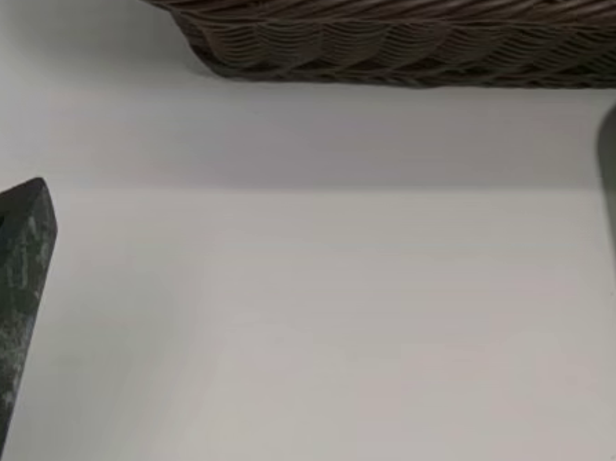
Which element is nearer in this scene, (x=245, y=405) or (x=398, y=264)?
(x=245, y=405)

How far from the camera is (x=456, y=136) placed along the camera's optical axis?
0.36m

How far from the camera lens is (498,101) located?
0.37m

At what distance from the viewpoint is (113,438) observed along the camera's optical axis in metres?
0.30

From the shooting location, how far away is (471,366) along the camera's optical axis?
31.8 cm

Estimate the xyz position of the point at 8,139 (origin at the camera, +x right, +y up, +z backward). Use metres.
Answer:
(-0.115, 0.035, -0.343)

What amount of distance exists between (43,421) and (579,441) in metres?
0.18

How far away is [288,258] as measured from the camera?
331 millimetres

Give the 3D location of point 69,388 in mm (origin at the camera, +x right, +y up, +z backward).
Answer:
(-82, -54, -304)

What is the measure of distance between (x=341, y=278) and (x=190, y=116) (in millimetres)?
90

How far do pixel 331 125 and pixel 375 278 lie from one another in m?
0.07

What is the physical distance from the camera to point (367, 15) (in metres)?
0.26

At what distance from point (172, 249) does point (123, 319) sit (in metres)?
0.03

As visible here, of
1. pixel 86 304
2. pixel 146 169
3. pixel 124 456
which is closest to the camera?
pixel 124 456

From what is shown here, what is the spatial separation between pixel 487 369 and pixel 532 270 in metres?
0.04

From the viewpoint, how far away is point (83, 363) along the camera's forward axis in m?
0.31

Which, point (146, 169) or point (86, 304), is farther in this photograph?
point (146, 169)

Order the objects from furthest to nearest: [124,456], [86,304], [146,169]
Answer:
[146,169], [86,304], [124,456]

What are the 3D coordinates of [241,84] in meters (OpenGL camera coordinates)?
(-0.027, 0.059, -0.361)

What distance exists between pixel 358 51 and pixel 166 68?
8.4cm

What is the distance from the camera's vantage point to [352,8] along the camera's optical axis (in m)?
0.26

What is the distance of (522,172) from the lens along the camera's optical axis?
35.3 centimetres
